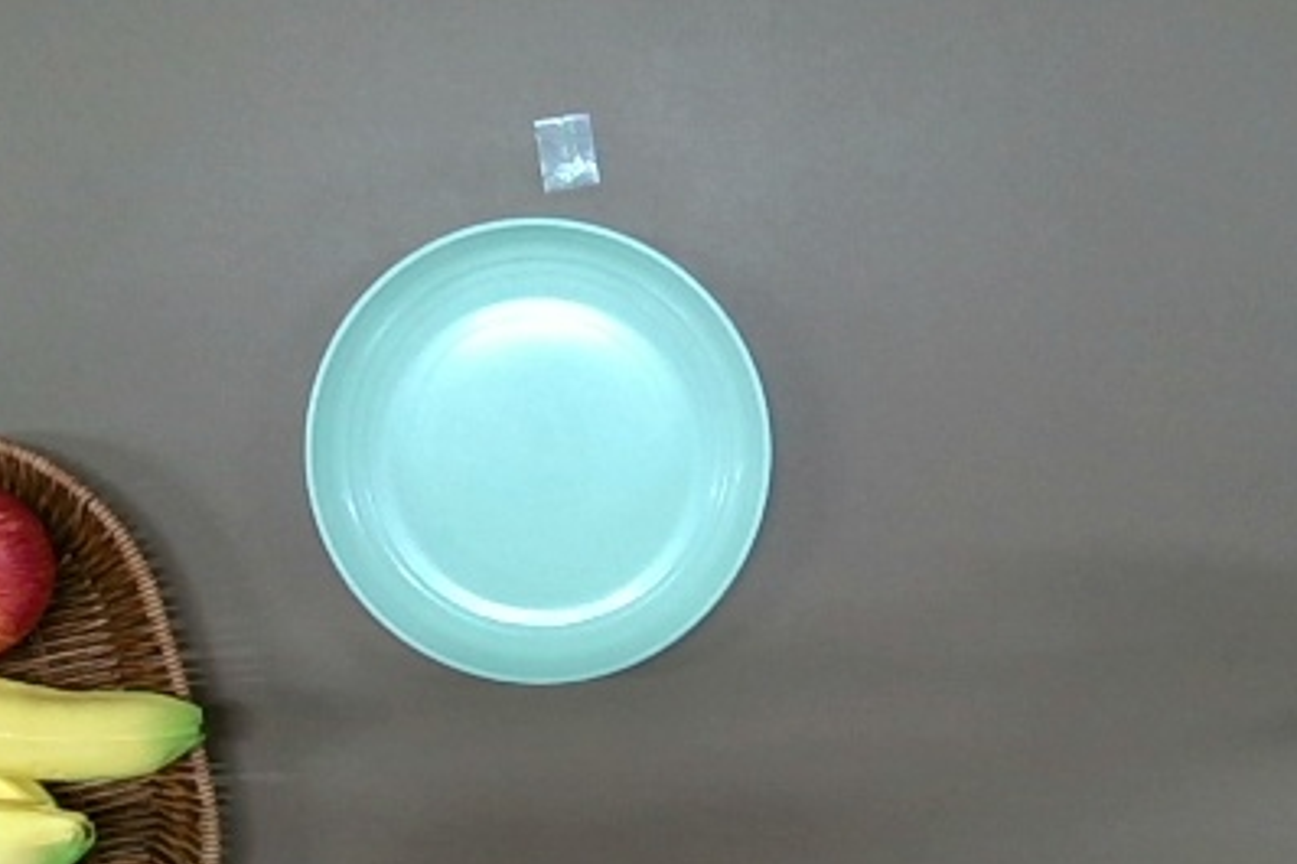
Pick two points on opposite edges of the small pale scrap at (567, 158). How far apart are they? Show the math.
True size ≈ 3.3 cm
Edges: (561, 114), (573, 192)
Size in pixels = √((573 - 561)² + (192 - 114)²) = 79 px
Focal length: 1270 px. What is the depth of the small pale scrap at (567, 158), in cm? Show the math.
Distance from the camera = focal length · true size / size in pixels = 1270 · 3.3 / 79 = 53.1 cm
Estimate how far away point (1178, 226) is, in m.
0.539
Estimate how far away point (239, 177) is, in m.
0.541
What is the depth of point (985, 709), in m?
0.577
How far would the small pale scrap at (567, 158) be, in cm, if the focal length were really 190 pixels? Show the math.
Distance from the camera = focal length · true size / size in pixels = 190 · 3.3 / 79 = 7.9 cm
